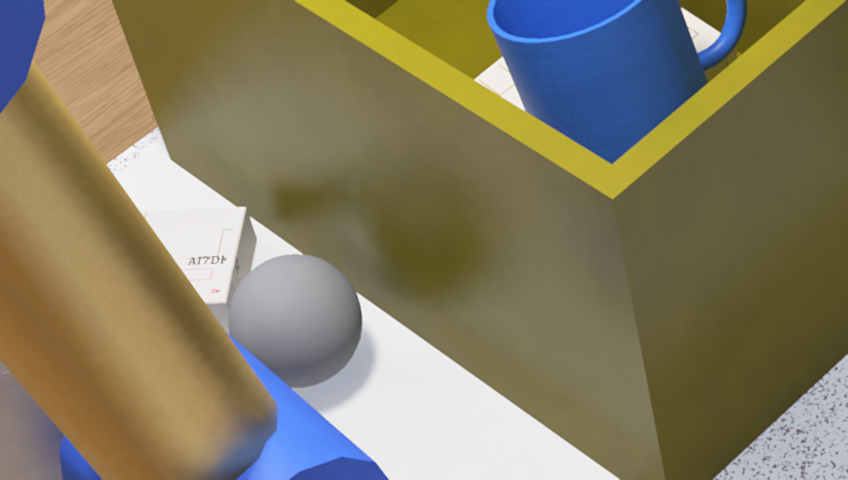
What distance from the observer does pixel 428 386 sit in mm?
1273

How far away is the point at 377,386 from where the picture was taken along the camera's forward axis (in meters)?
1.28

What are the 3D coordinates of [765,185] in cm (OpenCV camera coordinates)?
(14.8, -2.4, 111.1)

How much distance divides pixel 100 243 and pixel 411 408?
0.34 meters

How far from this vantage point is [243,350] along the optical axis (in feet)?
3.79

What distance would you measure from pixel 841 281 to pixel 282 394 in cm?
27.3

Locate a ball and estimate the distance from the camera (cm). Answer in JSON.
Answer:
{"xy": [297, 318], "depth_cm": 123.9}

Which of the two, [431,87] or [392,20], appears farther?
[392,20]

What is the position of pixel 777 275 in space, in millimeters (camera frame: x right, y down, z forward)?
(159, 16, 1155)

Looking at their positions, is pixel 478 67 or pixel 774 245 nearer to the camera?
pixel 774 245

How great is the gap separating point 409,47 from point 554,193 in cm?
9.9

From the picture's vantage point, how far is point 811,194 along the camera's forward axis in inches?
44.96

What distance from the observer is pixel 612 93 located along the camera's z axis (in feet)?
3.97

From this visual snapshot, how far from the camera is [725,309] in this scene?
113.7 cm

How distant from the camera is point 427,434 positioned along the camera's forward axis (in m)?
1.25

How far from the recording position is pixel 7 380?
3.705 ft

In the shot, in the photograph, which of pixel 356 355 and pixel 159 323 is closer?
pixel 159 323

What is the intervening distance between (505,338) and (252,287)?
0.431ft
